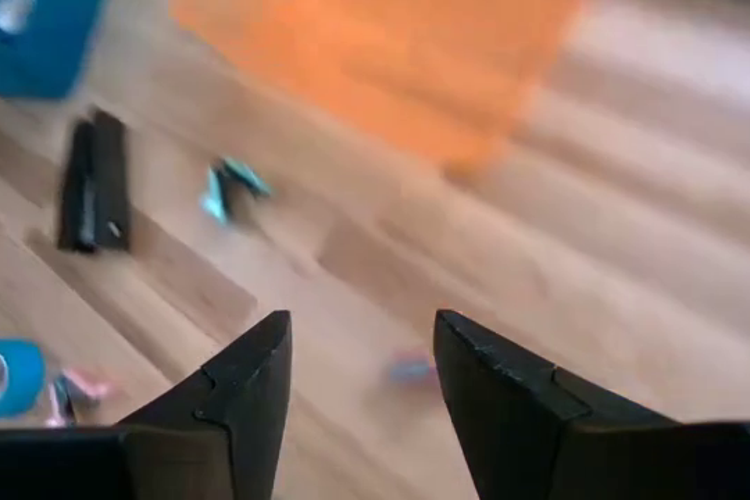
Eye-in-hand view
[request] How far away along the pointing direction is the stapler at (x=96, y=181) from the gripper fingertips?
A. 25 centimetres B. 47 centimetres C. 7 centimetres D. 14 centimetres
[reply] A.
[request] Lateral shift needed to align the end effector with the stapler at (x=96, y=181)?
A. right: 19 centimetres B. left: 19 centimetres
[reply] B.
